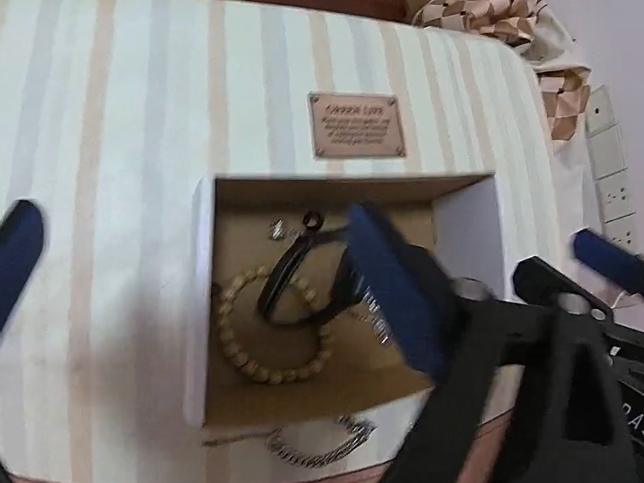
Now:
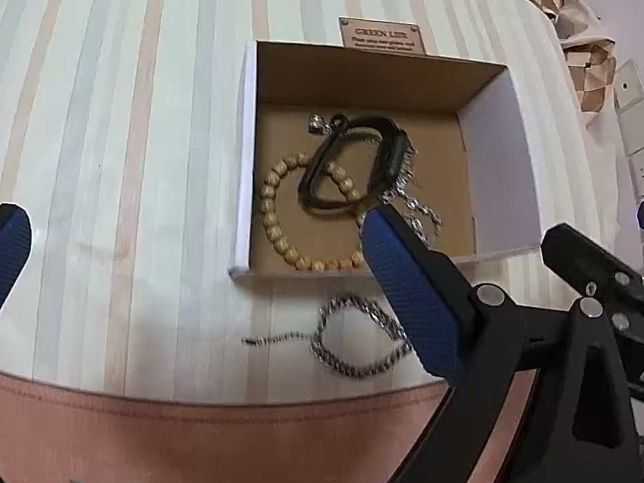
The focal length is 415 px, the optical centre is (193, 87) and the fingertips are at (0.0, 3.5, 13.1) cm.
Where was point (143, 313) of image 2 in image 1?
[102, 419]
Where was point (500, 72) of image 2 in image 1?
[484, 178]
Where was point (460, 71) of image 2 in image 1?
[441, 180]
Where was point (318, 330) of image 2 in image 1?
[275, 430]
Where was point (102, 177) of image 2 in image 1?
[50, 285]
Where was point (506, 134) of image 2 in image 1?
[482, 241]
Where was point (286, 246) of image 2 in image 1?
[244, 360]
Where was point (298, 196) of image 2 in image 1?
[257, 311]
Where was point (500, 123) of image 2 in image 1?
[477, 230]
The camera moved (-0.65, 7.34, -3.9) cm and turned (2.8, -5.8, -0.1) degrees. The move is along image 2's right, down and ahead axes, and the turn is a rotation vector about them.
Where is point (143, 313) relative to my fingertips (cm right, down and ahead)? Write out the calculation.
Same point in image 1: (102, 419)
Lens distortion: too large to triangulate
Estimated depth ≈ 21.6 cm
Right of the camera ≈ -3.0 cm
Down from the camera ≈ 13.3 cm
From the fingertips = (right, down, depth) - fingertips = (-3.0, 13.3, 21.6) - (0.0, 3.5, 13.1) = (-3.0, 9.8, 8.5) cm
Is that point where the fingertips would close? no
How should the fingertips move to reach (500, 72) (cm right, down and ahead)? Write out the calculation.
Same point in image 1: (484, 178)
Lens distortion: too large to triangulate
Estimated depth ≈ 21.8 cm
Right of the camera ≈ 20.2 cm
Down from the camera ≈ -1.0 cm
From the fingertips = (right, down, depth) - fingertips = (20.2, -1.0, 21.8) - (0.0, 3.5, 13.1) = (20.2, -4.5, 8.7) cm
Is that point where the fingertips would close? no
